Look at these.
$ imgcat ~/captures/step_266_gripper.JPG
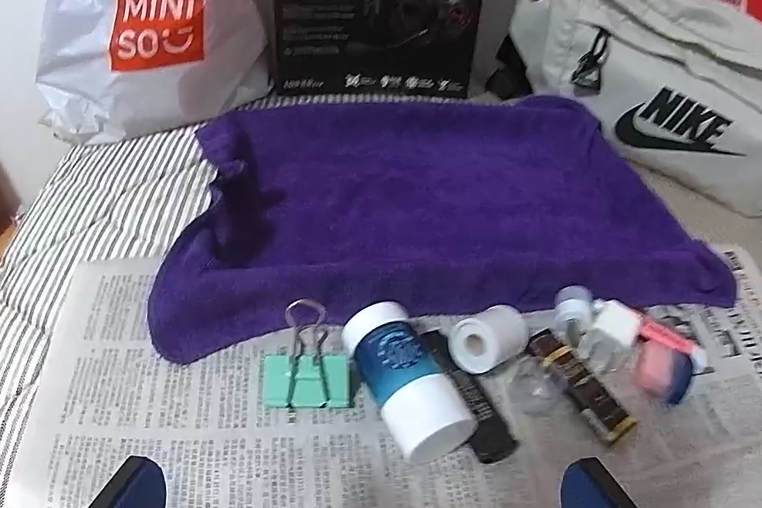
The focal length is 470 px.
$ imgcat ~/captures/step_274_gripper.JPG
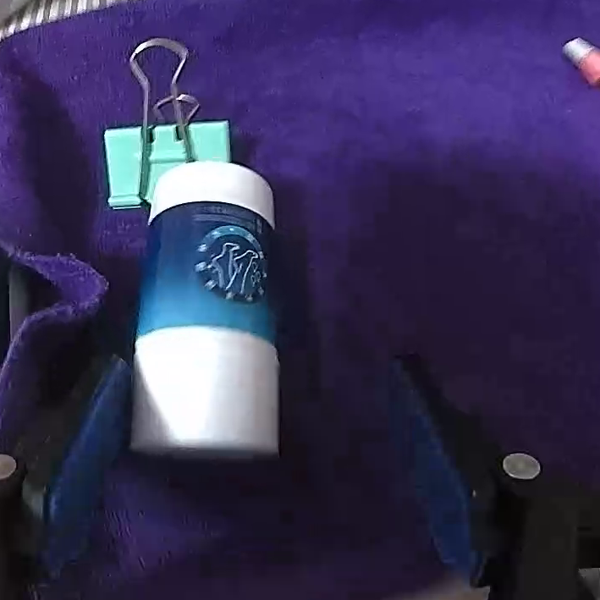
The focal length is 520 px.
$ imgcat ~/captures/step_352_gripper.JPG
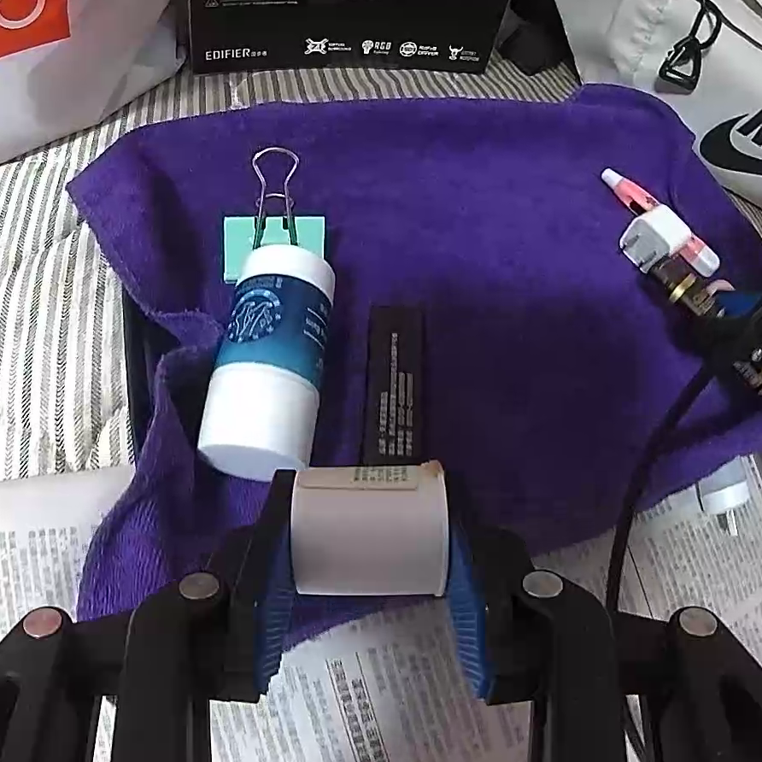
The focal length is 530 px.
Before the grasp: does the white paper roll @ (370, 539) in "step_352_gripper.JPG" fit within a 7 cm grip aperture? Yes
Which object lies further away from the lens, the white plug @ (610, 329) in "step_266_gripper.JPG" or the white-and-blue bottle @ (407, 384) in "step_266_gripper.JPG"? white plug
